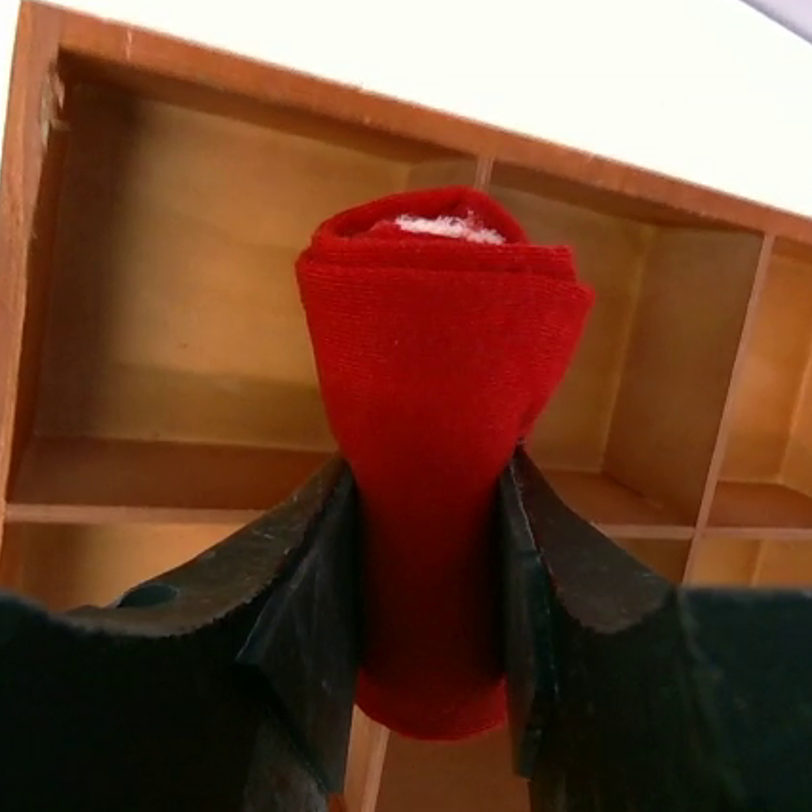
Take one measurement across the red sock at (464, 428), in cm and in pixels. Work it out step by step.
Physical size ≈ 9.0 cm
Opposite edges: (430, 191), (505, 714)
Size in the image = √((505 − 430)² + (714 − 191)²) = 528 px
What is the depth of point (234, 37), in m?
0.172
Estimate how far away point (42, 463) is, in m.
0.159
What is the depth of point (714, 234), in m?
0.204
